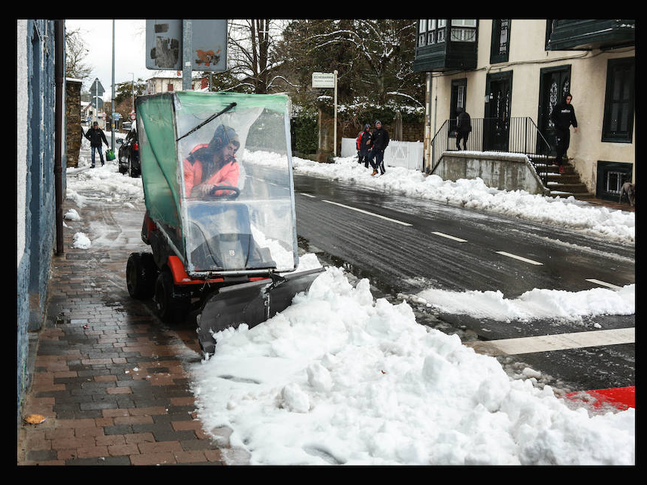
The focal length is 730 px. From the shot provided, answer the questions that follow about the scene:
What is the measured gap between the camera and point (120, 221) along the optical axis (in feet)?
46.2

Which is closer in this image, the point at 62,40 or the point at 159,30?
the point at 159,30

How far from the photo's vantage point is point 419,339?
19.7 ft

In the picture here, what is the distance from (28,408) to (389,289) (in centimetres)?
492

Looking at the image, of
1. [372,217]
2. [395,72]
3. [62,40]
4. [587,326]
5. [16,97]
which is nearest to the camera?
[16,97]

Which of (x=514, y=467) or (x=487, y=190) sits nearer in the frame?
(x=514, y=467)

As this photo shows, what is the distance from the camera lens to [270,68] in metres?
39.9

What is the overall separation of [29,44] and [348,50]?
31966 mm

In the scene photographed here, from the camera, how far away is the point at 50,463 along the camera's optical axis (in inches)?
165

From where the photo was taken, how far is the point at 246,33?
3936 centimetres

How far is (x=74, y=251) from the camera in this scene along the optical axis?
10826 millimetres

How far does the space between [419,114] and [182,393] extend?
105ft

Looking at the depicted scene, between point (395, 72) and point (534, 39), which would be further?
point (395, 72)

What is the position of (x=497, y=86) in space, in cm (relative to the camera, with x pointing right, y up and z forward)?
(607, 543, 2549)

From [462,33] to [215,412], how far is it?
23.5 meters

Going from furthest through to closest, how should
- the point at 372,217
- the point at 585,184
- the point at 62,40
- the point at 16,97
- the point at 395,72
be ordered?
the point at 395,72 → the point at 585,184 → the point at 372,217 → the point at 62,40 → the point at 16,97

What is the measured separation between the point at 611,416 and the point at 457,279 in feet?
16.6

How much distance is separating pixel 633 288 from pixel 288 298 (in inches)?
184

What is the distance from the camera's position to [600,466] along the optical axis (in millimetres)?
3844

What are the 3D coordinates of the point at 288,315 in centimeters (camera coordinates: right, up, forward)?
(-31, -66, 654)

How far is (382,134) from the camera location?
26586mm

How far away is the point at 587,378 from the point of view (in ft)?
19.6

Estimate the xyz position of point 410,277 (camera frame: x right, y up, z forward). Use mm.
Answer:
(1148, -466, 9652)
